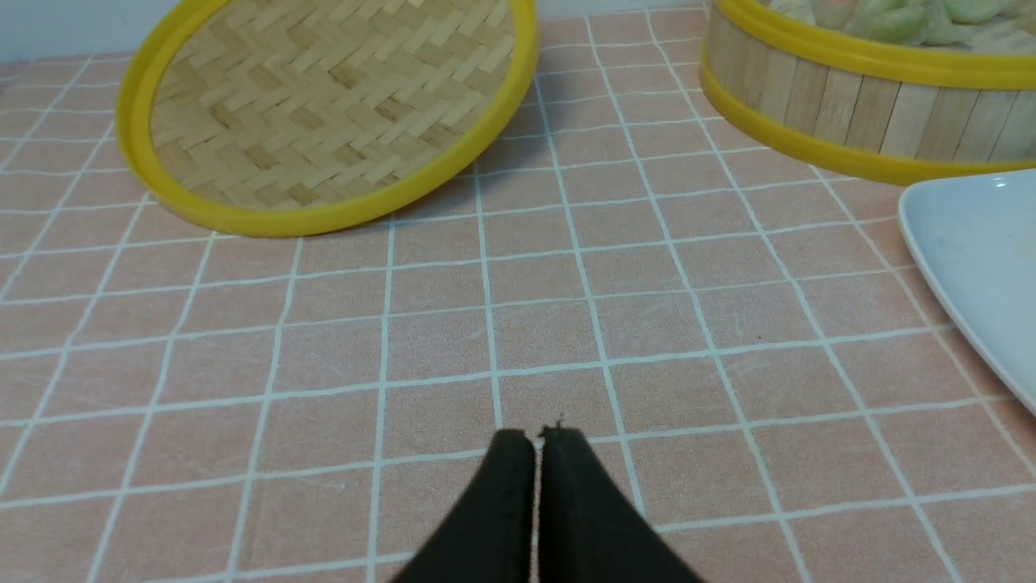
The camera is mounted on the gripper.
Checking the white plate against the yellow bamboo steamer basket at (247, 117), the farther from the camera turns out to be the yellow bamboo steamer basket.
